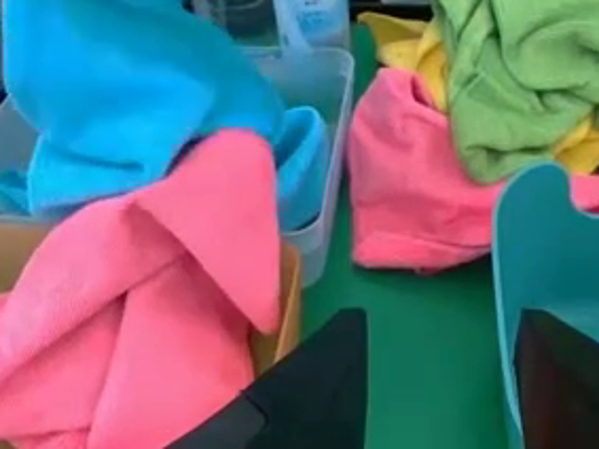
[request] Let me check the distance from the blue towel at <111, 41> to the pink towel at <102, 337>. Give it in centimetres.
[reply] 15.5
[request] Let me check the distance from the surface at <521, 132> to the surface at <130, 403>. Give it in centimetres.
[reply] 28.9
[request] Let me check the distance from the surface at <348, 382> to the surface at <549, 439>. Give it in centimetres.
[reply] 2.8
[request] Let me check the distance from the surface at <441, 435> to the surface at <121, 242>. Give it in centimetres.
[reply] 20.3
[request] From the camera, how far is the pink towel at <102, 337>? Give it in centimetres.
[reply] 37.3
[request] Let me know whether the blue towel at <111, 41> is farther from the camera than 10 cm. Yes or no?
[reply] yes
